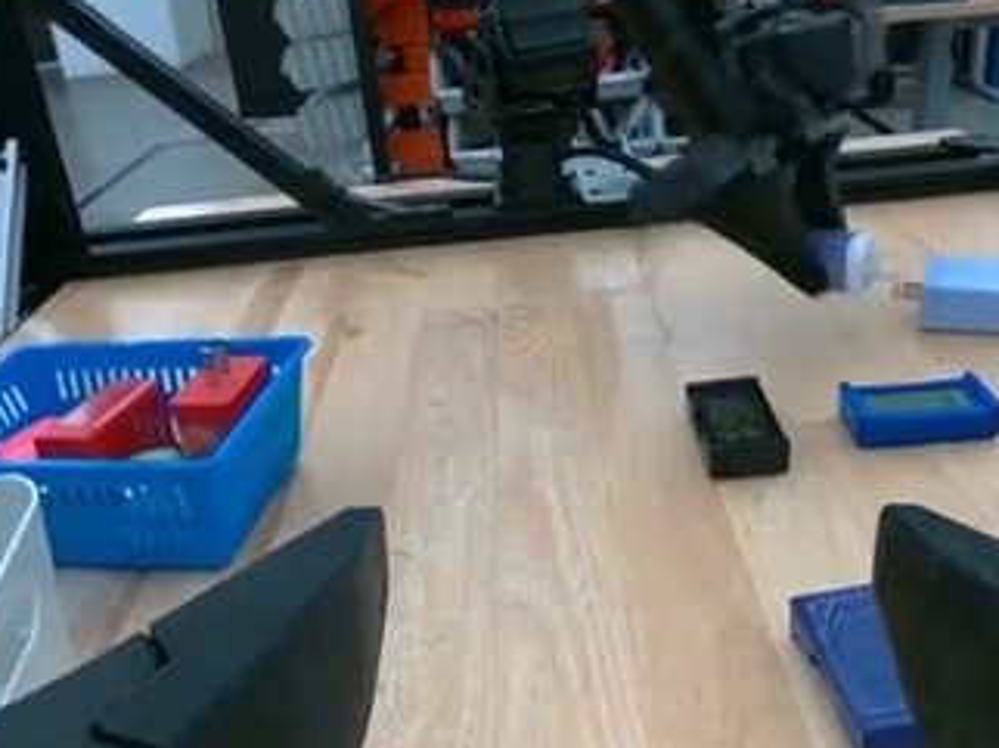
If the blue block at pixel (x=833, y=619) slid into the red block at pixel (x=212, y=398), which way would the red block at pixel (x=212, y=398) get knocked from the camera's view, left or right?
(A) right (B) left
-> (B)
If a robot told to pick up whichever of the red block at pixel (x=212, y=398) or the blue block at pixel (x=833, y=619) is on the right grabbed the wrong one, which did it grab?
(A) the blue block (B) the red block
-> (B)
